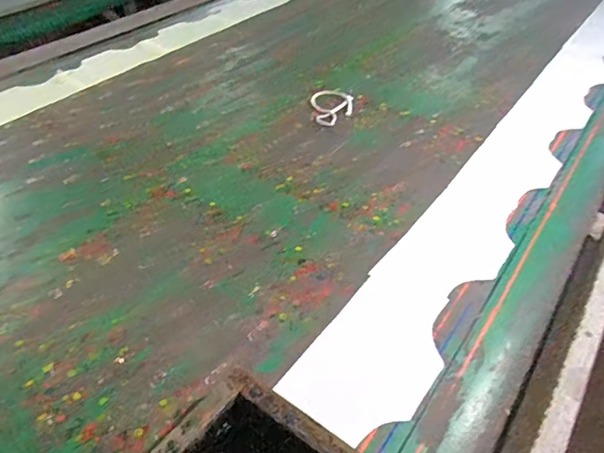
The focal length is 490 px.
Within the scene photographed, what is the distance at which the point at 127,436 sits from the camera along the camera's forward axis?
0.496m

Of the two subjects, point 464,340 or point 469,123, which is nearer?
point 464,340

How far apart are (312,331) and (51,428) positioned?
30.7cm

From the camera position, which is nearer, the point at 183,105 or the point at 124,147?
the point at 124,147

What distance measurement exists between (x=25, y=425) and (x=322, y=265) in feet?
1.326

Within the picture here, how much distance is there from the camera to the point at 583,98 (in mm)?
1165

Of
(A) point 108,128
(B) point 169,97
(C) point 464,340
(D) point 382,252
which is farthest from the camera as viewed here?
(B) point 169,97

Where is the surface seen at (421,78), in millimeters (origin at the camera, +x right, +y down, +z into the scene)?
(279, -348, 1172)

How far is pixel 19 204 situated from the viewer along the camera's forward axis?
76.6cm

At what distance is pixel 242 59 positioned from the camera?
1.190 metres

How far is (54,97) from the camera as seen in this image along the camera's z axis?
104.9 cm

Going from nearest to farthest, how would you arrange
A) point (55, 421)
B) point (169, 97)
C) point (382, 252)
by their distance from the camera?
point (55, 421) < point (382, 252) < point (169, 97)

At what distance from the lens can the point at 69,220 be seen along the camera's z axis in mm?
745

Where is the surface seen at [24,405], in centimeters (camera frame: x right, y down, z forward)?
(-29.9, 19.3, 51.6)

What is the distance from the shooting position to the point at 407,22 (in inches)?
57.47

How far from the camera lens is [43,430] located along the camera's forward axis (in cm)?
49.8

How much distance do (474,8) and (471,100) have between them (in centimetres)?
60.5

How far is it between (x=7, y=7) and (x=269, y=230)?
159.9 cm

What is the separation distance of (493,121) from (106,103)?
803 millimetres

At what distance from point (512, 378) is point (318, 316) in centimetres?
23.7

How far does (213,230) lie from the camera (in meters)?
0.736

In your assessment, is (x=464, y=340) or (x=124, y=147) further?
(x=124, y=147)

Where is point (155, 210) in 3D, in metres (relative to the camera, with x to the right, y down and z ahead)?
(-0.232, -0.025, 0.767)
